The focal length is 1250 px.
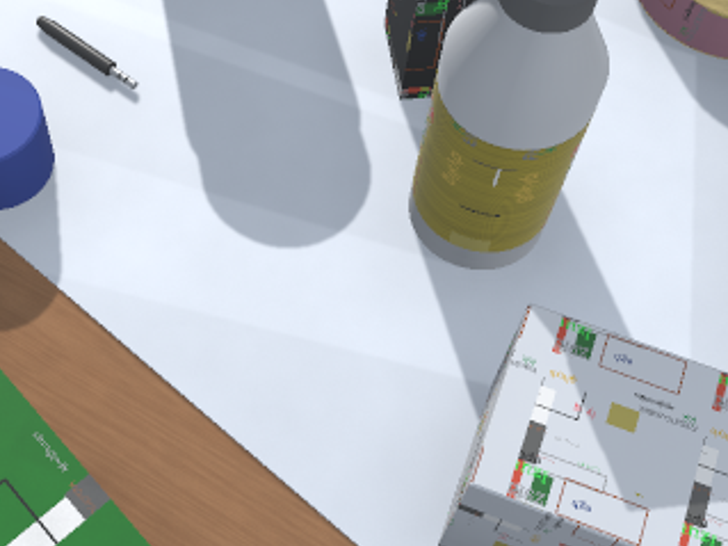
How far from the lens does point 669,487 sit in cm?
38.4

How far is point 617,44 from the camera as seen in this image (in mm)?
548

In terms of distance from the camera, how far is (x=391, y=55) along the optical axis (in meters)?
0.534

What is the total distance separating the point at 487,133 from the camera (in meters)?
0.412

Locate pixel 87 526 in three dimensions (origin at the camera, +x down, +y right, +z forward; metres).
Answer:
(0.085, -0.093, 0.418)

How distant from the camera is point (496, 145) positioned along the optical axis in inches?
16.37

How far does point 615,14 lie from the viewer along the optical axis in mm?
556

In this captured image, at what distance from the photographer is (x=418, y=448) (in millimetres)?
460

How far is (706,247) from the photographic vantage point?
19.95 inches

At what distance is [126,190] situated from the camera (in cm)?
49.7
